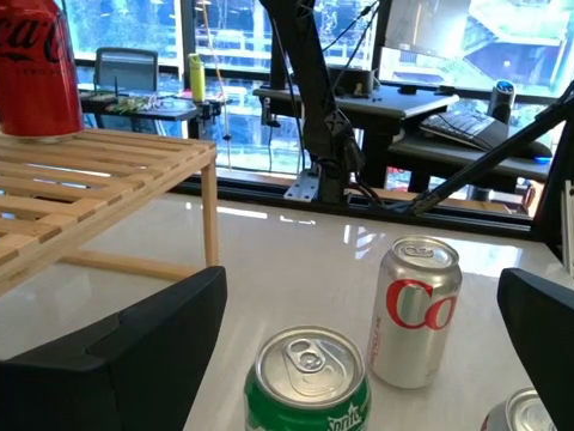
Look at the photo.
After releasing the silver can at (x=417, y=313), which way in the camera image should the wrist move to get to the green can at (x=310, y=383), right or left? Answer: Left
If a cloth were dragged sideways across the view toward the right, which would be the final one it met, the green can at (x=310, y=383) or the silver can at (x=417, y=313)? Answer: The silver can
